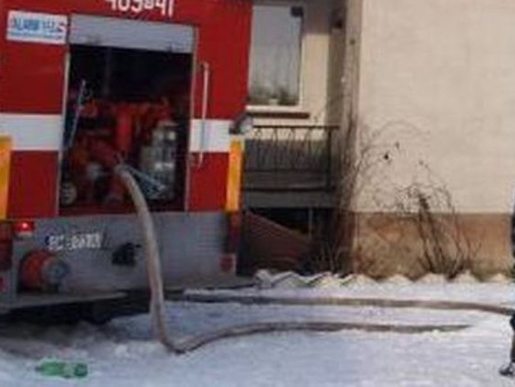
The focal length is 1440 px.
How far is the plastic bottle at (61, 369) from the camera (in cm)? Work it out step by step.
Edge pixels: (34, 367), (88, 371)
Actual size ≈ 33.6 cm
Size in the image = sqrt((88 - 34)^2 + (371 - 367)^2) = 54 px
Depth = focal length * actual size / size in the image = 1440 * 33.6 / 54 = 896.0 cm
